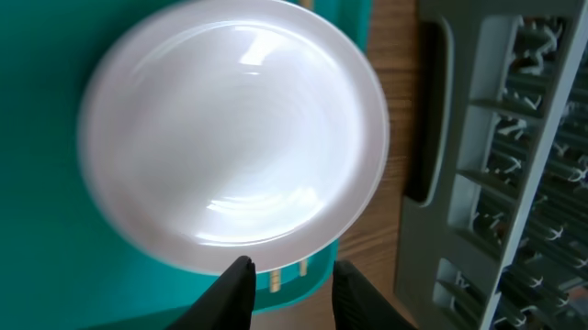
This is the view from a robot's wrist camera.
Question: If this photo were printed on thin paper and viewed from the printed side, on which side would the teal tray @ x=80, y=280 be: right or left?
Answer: left

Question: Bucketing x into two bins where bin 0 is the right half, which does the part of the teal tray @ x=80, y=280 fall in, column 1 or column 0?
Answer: column 1

